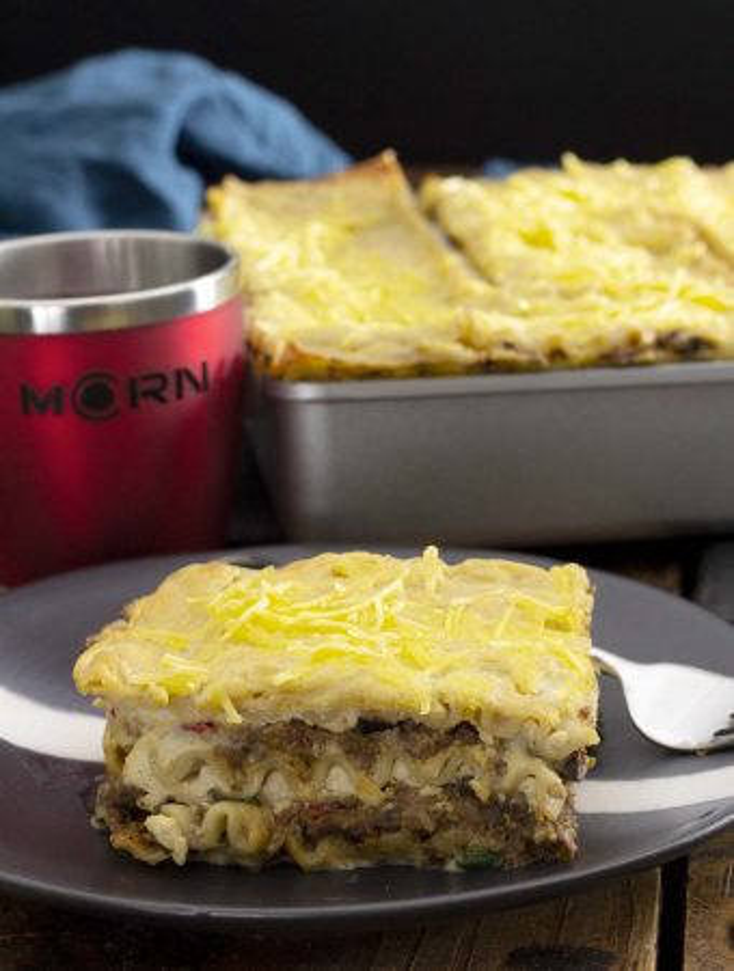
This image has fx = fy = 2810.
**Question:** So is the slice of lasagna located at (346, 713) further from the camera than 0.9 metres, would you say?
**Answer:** No

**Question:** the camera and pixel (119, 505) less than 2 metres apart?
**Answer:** Yes

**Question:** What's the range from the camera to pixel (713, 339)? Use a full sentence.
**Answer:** From the lens, pixel (713, 339) is about 0.900 metres away.

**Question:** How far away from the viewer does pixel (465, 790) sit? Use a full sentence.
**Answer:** Pixel (465, 790) lies at roughly 0.675 metres from the camera.

